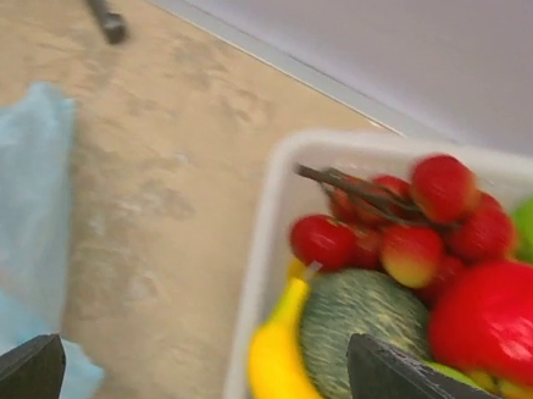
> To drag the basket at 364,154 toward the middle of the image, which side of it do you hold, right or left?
left
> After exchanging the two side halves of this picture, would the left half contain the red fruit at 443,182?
yes
